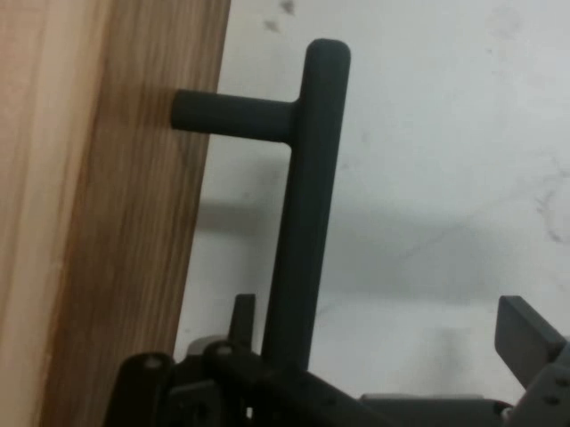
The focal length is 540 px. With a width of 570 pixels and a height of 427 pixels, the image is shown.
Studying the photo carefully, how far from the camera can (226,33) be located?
0.257 m

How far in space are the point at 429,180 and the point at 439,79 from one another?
0.046 metres

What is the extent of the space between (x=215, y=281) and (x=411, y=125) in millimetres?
113

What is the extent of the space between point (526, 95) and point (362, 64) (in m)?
0.073

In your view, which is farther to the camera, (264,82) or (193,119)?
(264,82)

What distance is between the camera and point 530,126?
23.8 cm

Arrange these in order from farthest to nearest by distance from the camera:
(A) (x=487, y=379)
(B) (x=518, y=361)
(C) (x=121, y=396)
(A) (x=487, y=379)
(B) (x=518, y=361)
(C) (x=121, y=396)

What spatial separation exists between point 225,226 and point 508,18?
159 millimetres

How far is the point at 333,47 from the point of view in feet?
0.491

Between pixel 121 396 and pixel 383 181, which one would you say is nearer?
pixel 121 396

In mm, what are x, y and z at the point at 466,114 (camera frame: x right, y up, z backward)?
(80, 44, -241)

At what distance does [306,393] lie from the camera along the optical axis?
105 millimetres

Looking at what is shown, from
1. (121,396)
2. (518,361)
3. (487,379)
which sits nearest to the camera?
(121,396)

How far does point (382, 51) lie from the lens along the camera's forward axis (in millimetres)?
249

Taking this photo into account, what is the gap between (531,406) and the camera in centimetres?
10.2

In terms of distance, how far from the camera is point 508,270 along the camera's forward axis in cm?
23.2

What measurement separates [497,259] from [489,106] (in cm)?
6.8

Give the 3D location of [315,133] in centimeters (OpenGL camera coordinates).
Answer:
(0.8, 2.2, -15.0)

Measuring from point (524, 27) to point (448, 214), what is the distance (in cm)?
9.2

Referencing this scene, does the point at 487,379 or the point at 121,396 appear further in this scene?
the point at 487,379

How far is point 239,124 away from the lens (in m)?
0.161

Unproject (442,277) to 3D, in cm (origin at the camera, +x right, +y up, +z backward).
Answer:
(6.8, -2.8, -23.4)

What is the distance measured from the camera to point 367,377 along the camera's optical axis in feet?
0.759
